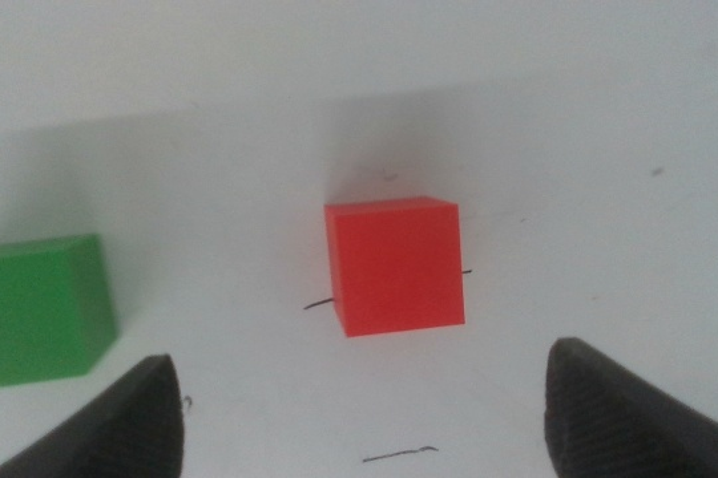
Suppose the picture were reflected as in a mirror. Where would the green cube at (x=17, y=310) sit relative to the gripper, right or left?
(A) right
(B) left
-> (A)
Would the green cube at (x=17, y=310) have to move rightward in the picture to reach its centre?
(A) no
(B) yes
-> (B)
